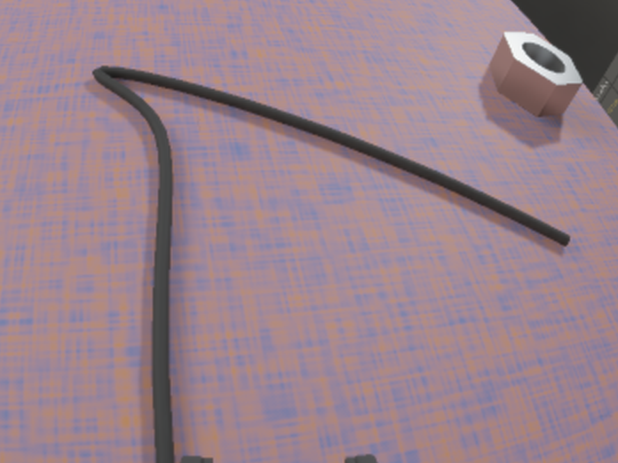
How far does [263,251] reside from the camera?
150 mm

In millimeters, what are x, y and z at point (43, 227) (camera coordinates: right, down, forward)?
(-76, -1, 138)

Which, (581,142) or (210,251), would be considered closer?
(210,251)

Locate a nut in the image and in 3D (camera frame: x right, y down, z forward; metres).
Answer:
[533,80], at (0.103, -0.067, 0.219)

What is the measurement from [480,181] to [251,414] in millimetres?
121

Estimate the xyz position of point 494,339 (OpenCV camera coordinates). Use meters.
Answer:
(0.056, 0.032, 0.150)

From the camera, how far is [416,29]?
253 mm

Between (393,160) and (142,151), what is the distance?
0.278 feet

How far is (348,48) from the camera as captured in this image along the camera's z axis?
0.742 ft

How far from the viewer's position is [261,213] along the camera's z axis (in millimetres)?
159

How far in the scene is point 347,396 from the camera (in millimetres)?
129

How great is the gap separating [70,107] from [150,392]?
0.355 feet

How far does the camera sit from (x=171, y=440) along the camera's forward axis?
109 millimetres

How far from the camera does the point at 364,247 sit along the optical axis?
15.9 centimetres

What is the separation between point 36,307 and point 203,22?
149mm

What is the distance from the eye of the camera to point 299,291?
0.475 ft
